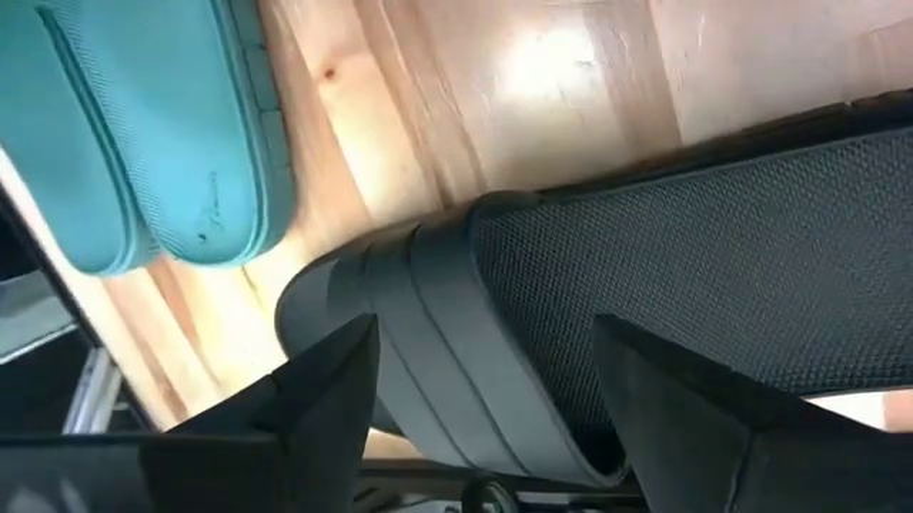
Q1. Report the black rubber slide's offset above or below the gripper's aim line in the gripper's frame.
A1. Up by 1cm.

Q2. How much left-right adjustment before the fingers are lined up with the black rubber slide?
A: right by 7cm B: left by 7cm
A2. A

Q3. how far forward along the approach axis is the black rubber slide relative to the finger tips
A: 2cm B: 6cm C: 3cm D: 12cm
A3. C

